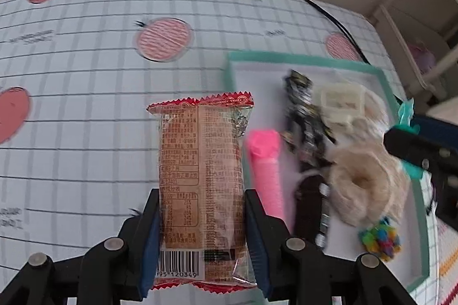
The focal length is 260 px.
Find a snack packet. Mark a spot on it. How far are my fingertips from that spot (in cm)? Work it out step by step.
Where the fingertips would meet: pixel (200, 198), depth ~ 13.1 cm
Snack packet: pixel (203, 190), depth ~ 10.4 cm
Ahead = object depth - fingertip depth = 10.4 - 13.1 = -2.7 cm
Right of the fingertips ~ 0.1 cm
Down from the fingertips ~ -1.0 cm
Straight-line distance = sqrt(ahead**2 + right**2 + down**2) = sqrt((-2.7)**2 + 0.1**2 + (-1.0)**2) = 2.9 cm
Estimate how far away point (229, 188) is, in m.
0.105
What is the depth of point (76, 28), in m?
0.265
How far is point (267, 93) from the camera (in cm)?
26.1
